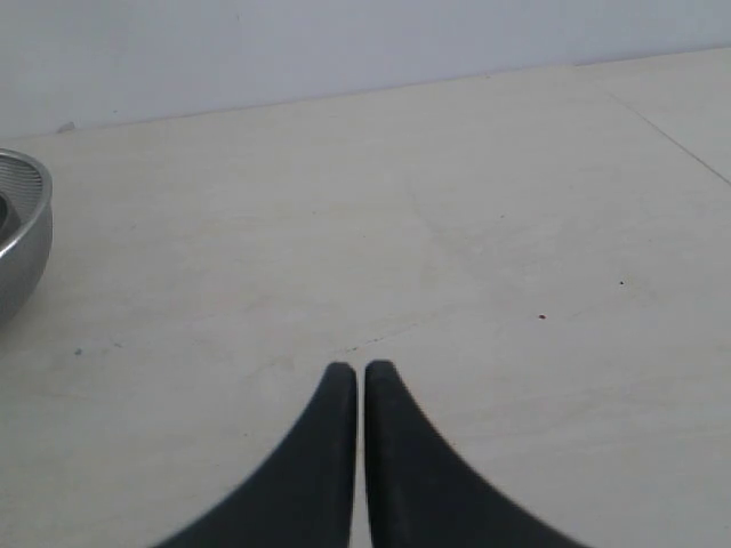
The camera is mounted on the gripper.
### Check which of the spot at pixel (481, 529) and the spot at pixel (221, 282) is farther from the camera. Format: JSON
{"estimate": "spot at pixel (221, 282)"}

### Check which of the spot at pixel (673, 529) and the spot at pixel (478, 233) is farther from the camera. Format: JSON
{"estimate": "spot at pixel (478, 233)"}

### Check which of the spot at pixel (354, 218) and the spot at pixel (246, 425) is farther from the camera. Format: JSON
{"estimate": "spot at pixel (354, 218)"}

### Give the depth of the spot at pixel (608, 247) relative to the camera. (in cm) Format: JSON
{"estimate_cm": 42.6}

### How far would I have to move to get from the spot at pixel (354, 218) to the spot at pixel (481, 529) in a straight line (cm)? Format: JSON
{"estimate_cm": 41.9}

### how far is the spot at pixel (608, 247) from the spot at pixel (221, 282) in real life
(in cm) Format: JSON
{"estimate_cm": 29.2}

